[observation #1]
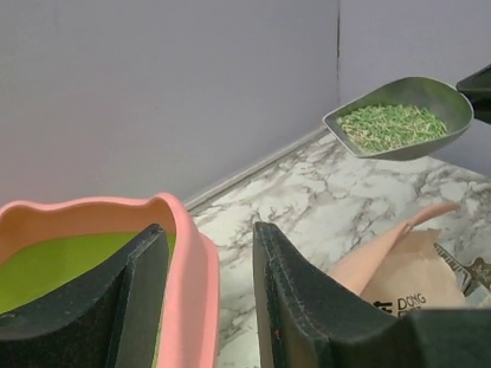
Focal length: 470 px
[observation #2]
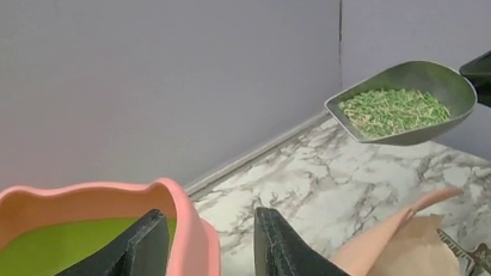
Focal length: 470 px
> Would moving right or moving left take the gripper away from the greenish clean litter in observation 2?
left
